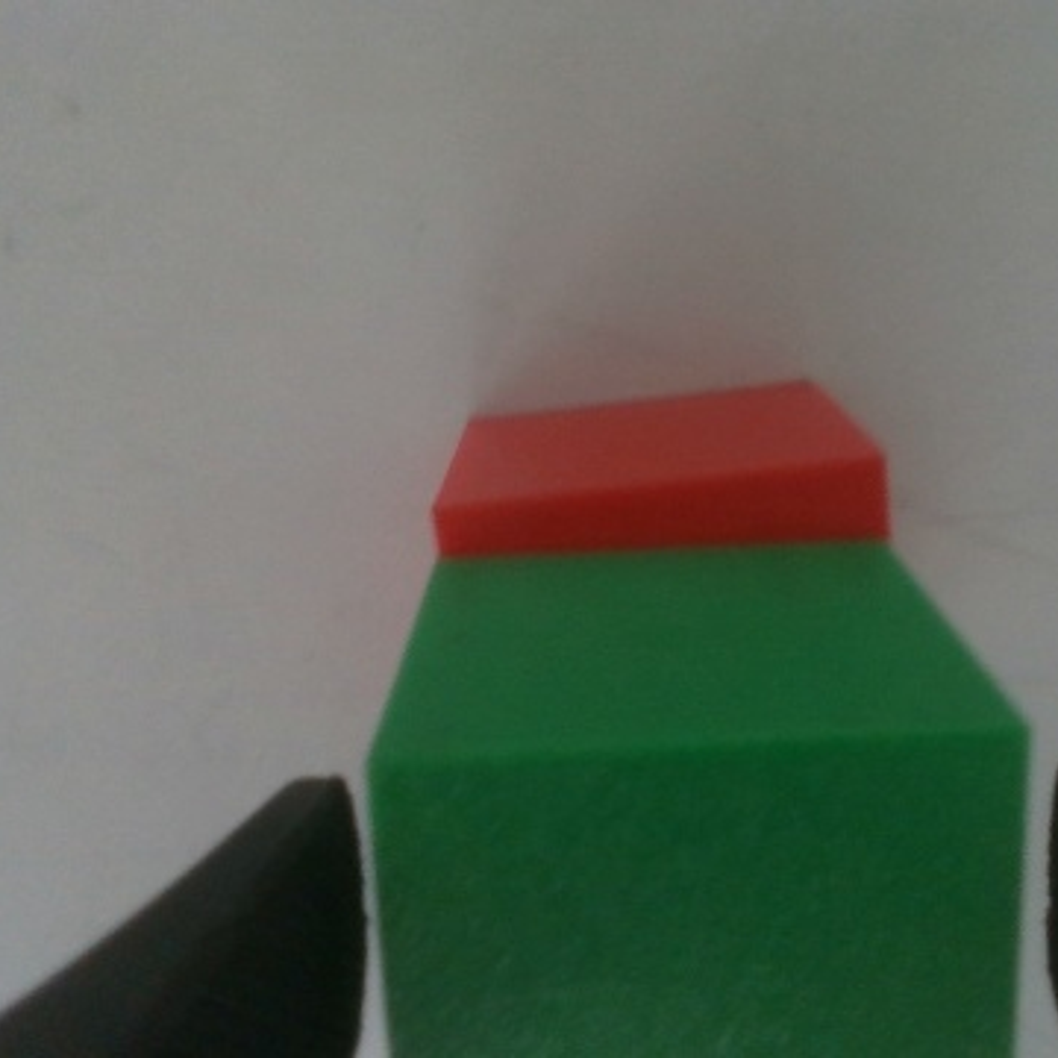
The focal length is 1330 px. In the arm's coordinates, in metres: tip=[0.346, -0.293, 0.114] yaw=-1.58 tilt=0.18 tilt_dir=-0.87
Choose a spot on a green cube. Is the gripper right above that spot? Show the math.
Green cube: at (700, 794)
Going straight down, the gripper lands at: (722, 876)
Error right in the image ≈ -0.004 m
Error up in the image ≈ 0.017 m
Image right, in the arm's axes = (cos(yaw), sin(yaw)) = (cos(-1.58), sin(-1.58)) = (-0.009, -1.000)
Image up, in the arm's axes = (-sin(yaw), cos(yaw)) = (1.000, -0.009)
Move = error right × image right + error up × image up = -0.004 × (-0.009, -1.000) + 0.017 × (1.000, -0.009) = (0.017, 0.004) m
Goal = tip + move = (0.346, -0.293) + (0.017, 0.004) = (0.363, -0.289) m
Length of the move = √(0.017² + 0.004²) = 0.017 m
Lined up (within 0.02 m)? 0.017 < 0.02, so yes
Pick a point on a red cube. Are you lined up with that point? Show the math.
Red cube: at (656, 468)
Going straight down, the gripper lands at: (722, 876)
Error right in the image ≈ 0.001 m
Error up in the image ≈ 0.027 m
Image right, in the arm's axes = (cos(yaw), sin(yaw)) = (cos(-1.58), sin(-1.58)) = (-0.009, -1.000)
Image up, in the arm's axes = (-sin(yaw), cos(yaw)) = (1.000, -0.009)
Move = error right × image right + error up × image up = 0.001 × (-0.009, -1.000) + 0.027 × (1.000, -0.009) = (0.027, -0.001) m
Goal = tip + move = (0.346, -0.293) + (0.027, -0.001) = (0.373, -0.294) m
Length of the move = √(0.027² + (-0.001)²) = 0.027 m
Lined up (within 0.02 m)? 0.027 ≥ 0.02, so no
